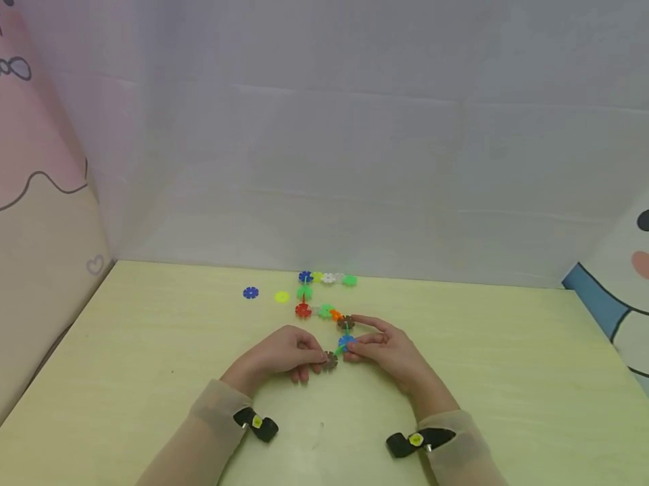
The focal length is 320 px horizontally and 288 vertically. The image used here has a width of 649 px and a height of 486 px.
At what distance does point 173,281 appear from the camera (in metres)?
0.664

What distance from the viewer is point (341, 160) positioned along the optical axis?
53.8cm

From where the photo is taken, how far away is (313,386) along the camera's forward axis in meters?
0.534

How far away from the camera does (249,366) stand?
1.511 ft

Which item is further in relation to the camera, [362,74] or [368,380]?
[368,380]

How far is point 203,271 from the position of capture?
690 mm

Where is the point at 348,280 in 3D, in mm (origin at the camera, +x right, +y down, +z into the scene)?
(49, 86, 682)

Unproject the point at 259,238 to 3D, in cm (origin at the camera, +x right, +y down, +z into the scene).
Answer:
(-13.3, -1.0, 64.6)

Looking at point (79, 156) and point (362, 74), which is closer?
point (362, 74)

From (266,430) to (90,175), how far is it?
61.3cm

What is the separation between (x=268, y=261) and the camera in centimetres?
68.0

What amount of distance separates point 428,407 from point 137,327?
51.7 cm

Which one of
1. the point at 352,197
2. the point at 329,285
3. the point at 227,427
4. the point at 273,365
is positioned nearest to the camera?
the point at 227,427

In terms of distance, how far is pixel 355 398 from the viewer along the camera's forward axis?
1.710 ft

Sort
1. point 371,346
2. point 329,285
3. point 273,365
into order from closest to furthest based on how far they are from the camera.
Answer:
point 273,365 < point 371,346 < point 329,285

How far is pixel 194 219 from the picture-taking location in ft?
2.025

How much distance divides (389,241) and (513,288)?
28.7 centimetres

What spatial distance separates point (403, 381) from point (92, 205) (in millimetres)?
701

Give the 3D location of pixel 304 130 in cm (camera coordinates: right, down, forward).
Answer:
(-3.1, -19.3, 49.9)

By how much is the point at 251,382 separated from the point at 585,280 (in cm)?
66.4

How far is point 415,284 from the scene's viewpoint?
0.700 meters

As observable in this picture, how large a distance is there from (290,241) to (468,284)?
0.381m
